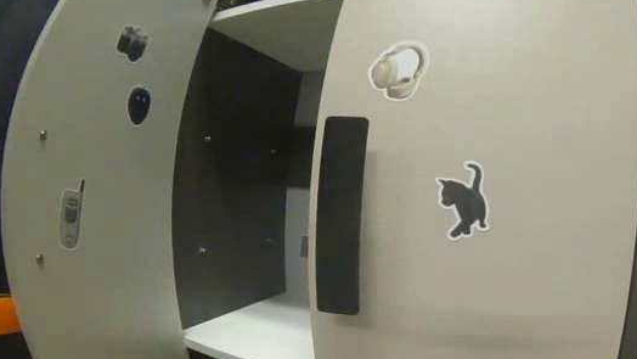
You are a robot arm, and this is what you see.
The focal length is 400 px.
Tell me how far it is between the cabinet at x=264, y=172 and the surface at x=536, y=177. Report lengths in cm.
47.0

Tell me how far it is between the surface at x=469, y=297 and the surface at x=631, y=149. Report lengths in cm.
17.8

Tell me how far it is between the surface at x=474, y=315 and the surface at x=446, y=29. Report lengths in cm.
25.8

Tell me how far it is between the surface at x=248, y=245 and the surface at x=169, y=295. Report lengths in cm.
18.8

